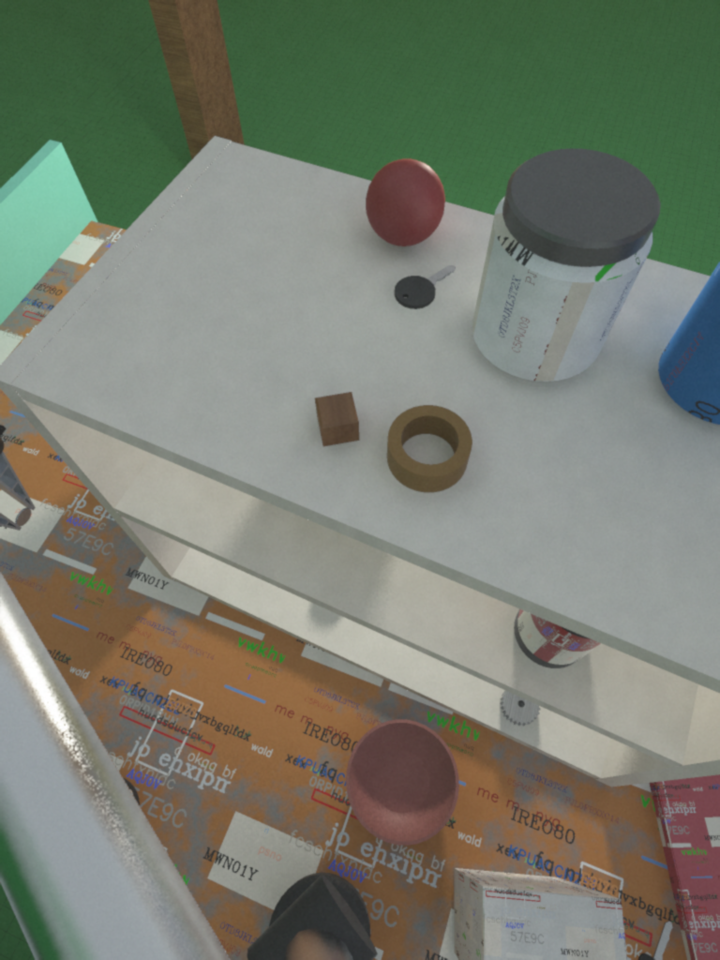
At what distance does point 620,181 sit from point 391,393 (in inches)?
6.46

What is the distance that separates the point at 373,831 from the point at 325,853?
60 millimetres

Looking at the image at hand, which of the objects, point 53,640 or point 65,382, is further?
point 53,640

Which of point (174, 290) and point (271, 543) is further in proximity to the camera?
point (271, 543)

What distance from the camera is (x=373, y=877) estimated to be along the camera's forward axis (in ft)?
1.87

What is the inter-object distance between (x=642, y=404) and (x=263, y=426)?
0.23m

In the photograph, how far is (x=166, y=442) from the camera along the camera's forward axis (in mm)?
364

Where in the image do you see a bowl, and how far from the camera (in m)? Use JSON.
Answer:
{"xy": [402, 782], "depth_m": 0.605}

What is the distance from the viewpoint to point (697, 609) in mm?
310

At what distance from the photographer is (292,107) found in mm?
2441

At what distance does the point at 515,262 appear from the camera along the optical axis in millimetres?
314

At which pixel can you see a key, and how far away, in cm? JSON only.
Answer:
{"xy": [419, 289], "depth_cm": 41.6}

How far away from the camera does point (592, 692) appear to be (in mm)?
461

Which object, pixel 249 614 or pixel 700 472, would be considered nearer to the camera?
pixel 700 472

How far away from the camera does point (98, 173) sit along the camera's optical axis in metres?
2.26

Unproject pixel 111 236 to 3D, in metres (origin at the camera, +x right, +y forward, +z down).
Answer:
(-0.407, 0.999, -0.398)

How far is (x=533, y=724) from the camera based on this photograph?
617mm

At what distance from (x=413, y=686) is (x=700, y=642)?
37.7 centimetres

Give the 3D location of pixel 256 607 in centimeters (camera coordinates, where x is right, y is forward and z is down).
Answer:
(-11.5, 68.0, 14.1)
